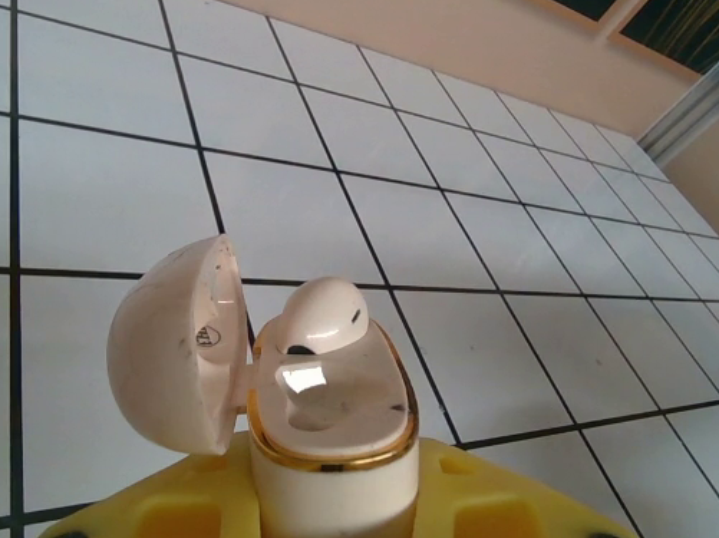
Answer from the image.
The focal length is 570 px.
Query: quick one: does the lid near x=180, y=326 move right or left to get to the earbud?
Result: right
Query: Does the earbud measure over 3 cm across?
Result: no
